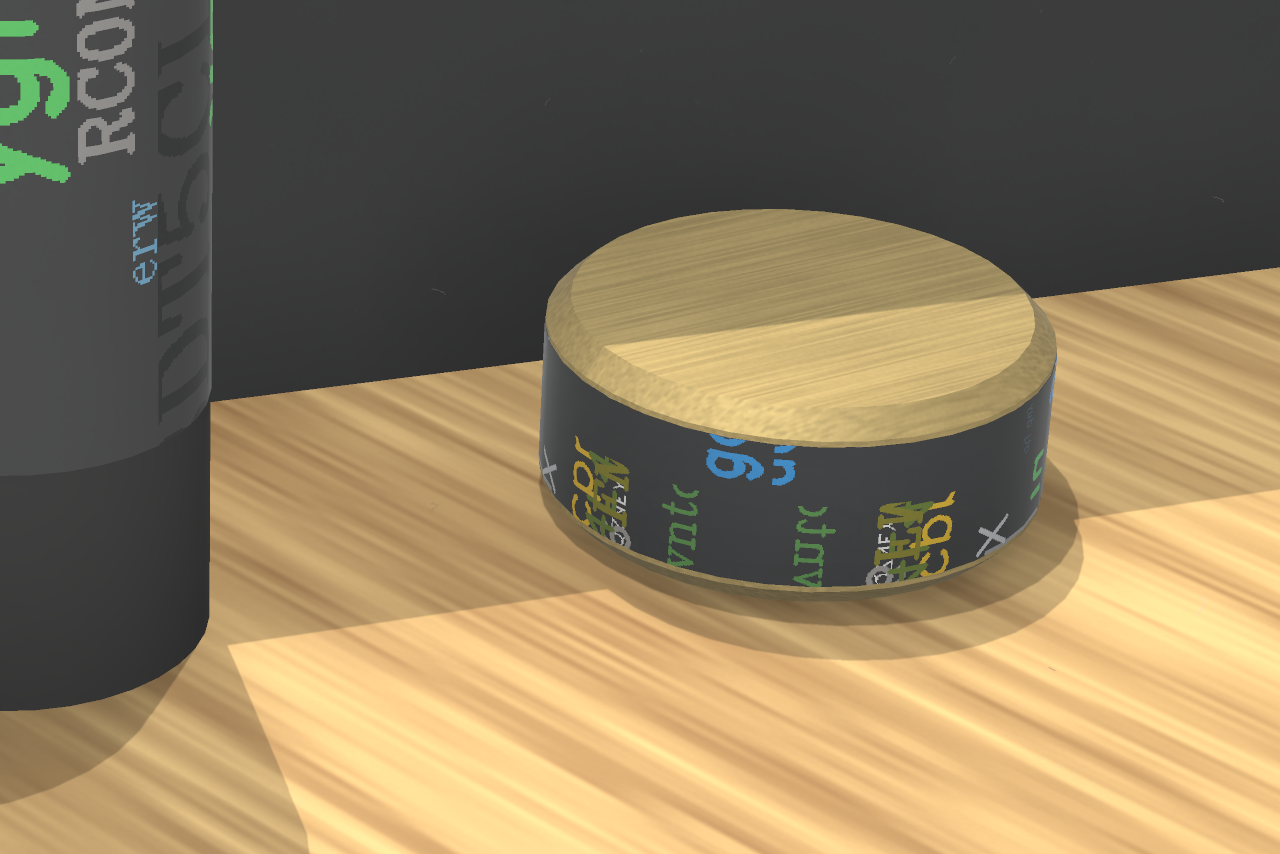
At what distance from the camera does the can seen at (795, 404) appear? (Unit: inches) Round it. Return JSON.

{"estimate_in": 25}

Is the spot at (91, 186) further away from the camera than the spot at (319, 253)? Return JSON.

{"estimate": false}

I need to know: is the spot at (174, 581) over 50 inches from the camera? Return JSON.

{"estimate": false}

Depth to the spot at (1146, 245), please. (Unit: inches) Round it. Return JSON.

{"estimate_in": 30}

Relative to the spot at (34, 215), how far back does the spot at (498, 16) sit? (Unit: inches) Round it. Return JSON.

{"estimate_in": 5}

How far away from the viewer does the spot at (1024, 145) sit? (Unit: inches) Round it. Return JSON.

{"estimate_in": 29}

